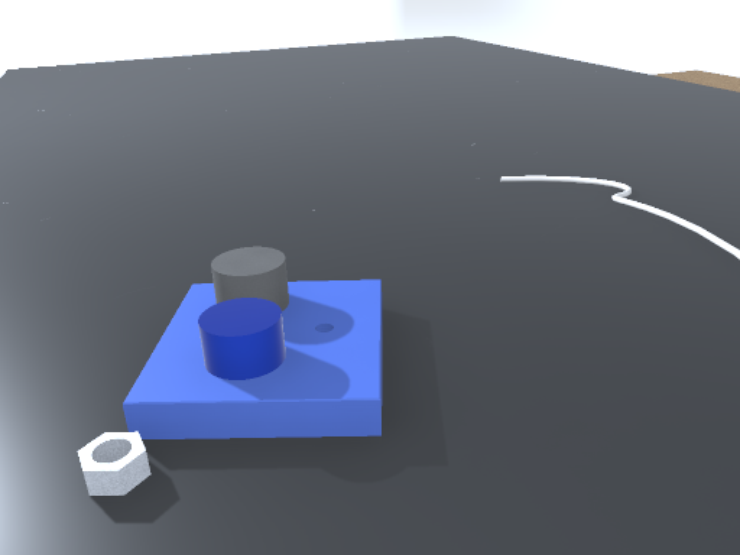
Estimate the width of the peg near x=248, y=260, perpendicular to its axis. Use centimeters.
3.1
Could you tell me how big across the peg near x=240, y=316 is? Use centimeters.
3.0
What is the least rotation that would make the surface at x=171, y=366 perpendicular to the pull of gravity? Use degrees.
0
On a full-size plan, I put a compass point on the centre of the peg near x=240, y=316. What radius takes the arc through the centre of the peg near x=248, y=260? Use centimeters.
4.5
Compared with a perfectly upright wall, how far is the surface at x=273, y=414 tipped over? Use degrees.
0
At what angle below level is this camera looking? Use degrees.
25
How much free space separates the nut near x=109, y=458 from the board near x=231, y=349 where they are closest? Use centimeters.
0.9
